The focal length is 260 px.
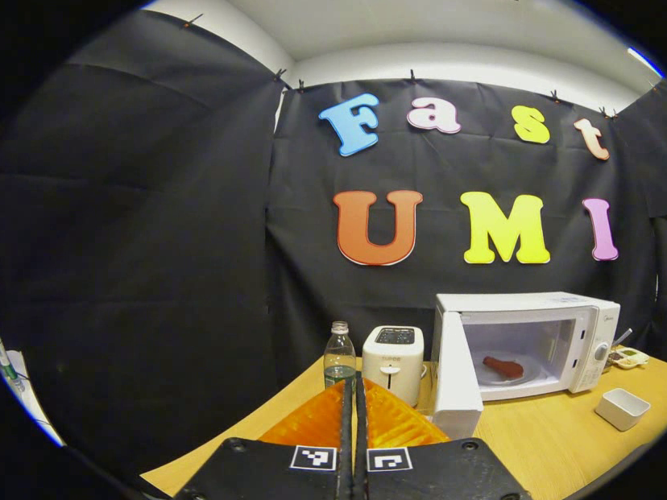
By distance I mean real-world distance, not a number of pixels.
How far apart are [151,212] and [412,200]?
79.1cm

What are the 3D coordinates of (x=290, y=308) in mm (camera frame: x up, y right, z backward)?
(-224, -149, -844)

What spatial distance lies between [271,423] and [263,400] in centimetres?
49.6

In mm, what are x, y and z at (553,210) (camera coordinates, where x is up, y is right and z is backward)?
(184, 792, -676)

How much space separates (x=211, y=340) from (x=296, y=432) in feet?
2.263

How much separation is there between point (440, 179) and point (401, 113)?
37.4 cm

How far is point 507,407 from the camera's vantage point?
323mm

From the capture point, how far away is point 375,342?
456 mm

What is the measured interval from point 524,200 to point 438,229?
0.361 meters

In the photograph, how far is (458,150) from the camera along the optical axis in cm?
80.6

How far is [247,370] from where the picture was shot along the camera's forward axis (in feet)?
2.363

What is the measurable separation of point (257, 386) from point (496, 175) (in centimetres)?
118.8

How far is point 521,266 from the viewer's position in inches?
27.30

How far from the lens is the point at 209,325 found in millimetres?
646

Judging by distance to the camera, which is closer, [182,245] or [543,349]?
[543,349]

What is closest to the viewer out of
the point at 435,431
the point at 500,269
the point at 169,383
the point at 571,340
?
the point at 435,431

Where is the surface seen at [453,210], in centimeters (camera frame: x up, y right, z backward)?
(15.6, 39.9, -78.7)

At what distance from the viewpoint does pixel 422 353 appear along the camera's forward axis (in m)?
0.409

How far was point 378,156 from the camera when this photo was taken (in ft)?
2.885

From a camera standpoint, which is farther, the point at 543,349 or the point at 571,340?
the point at 543,349

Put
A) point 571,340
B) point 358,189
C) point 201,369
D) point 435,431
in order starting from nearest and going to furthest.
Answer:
1. point 435,431
2. point 571,340
3. point 201,369
4. point 358,189

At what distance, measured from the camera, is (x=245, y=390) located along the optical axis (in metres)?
0.696

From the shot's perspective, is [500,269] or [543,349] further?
[500,269]
